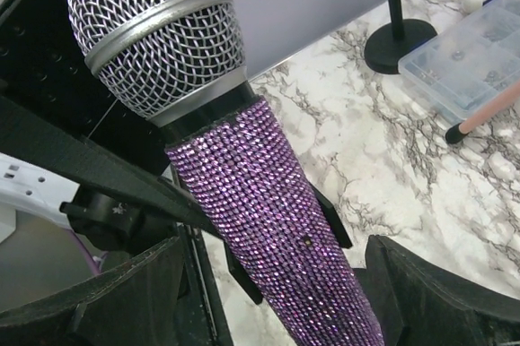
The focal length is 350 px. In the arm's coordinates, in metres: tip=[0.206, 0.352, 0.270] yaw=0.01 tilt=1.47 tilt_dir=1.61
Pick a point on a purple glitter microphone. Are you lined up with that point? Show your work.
Purple glitter microphone: pixel (160, 41)
Where the gripper would land if lowered vertically: (276, 244)
Gap right in the image ≈ -0.004 m
Gap up in the image ≈ 0.025 m
Image right, in the arm's axes = (cos(yaw), sin(yaw)) = (cos(0.01), sin(0.01)) = (1.000, 0.010)
Image up, in the arm's axes = (-sin(yaw), cos(yaw)) = (-0.010, 1.000)
Move = gap right × image right + gap up × image up = -0.004 × (1.000, 0.010) + 0.025 × (-0.010, 1.000) = (-0.004, 0.025) m
Goal = tip + move = (0.206, 0.352) + (-0.004, 0.025) = (0.202, 0.377) m
Length of the move = √((-0.004)² + 0.025²) = 0.025 m
Lined up (within 0.02 m)? 0.025 ≥ 0.02, so no
